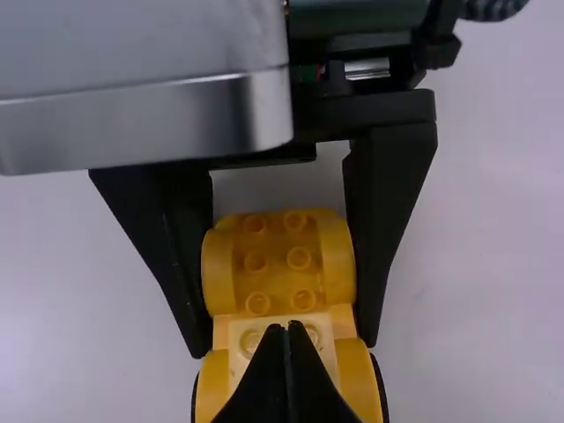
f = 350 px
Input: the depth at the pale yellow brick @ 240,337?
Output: 106 mm
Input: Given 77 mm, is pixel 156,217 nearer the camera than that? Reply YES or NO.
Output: NO
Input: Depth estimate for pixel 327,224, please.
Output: 113 mm
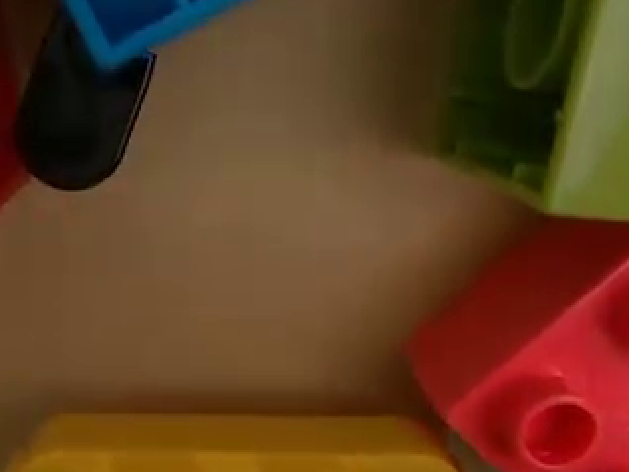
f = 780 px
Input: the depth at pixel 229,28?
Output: 91 mm
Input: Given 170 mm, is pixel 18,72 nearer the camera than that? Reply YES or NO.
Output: YES
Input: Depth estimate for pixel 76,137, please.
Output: 83 mm
